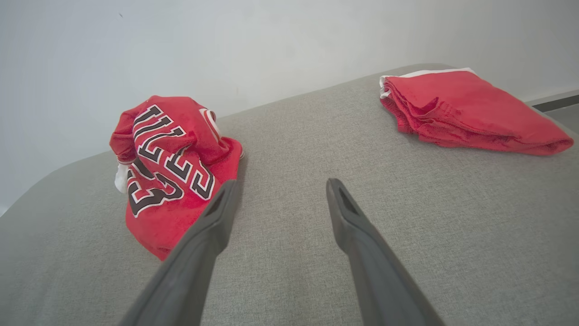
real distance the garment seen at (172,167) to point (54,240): 10.7 inches.
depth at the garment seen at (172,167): 8.8 inches.
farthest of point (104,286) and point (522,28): Point (522,28).
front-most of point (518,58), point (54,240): Point (54,240).
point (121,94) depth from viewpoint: 23.4 inches.
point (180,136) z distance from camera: 9.6 inches.
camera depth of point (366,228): 3.1 inches.
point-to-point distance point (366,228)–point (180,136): 9.2 inches.
